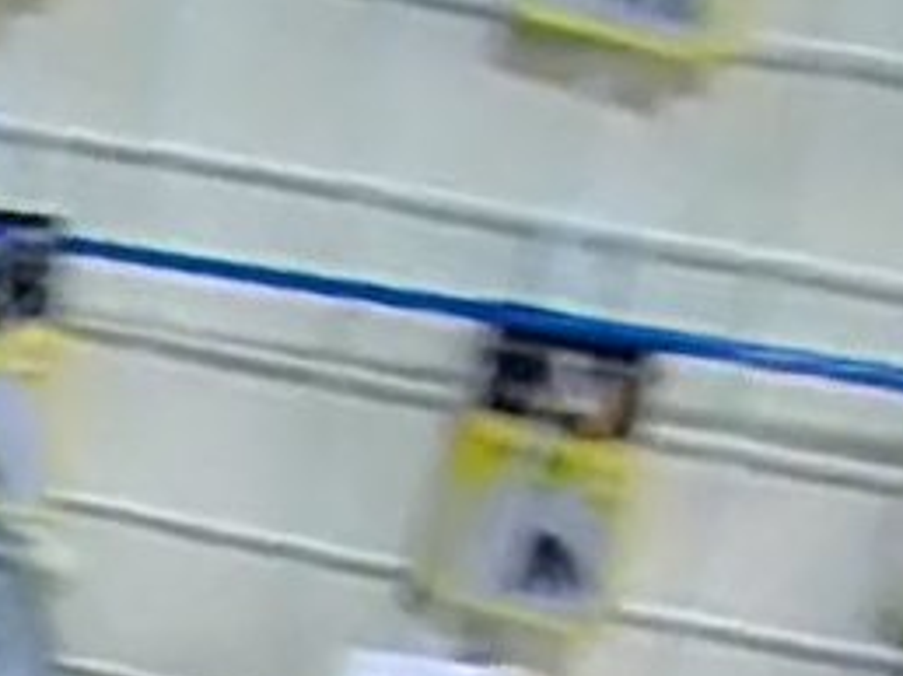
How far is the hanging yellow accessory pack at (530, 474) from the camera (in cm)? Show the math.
Opposite edges: (586, 334), (496, 658)
True size ≈ 9.7 cm
Size in the image = √((586 - 496)² + (658 - 334)²) = 336 px
Focal length ≈ 2440 px
Depth = focal length × true size / size in the image = 2440 × 9.7 / 336 = 70.4 cm
